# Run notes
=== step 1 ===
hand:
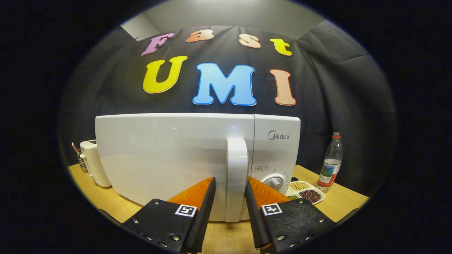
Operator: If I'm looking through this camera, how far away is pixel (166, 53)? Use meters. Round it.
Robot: 0.55 m.
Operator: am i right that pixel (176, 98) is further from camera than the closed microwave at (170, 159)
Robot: Yes.
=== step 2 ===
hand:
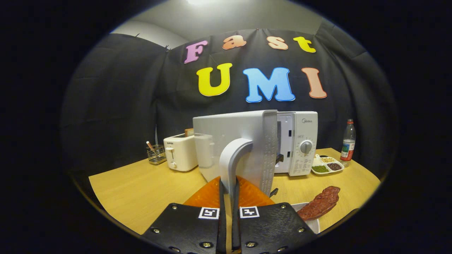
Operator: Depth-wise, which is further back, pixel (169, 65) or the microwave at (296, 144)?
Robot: That would be pixel (169, 65).
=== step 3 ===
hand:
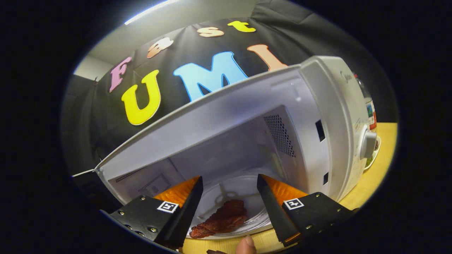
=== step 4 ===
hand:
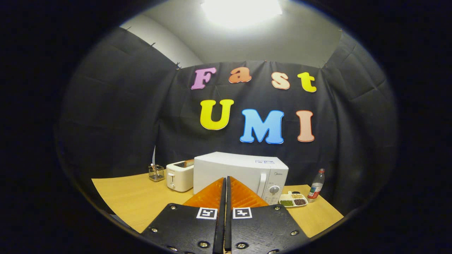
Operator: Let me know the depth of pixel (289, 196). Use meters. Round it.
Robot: Pixel (289, 196) sits about 0.44 m away.
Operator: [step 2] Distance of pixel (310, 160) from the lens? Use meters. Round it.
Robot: About 0.29 m from the camera.
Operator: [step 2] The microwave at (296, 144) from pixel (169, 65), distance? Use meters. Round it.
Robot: Just about 1.31 m.
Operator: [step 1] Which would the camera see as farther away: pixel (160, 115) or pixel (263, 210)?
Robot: Pixel (160, 115) is more distant.
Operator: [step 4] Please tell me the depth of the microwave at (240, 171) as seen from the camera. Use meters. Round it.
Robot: I'd say 0.41 m.
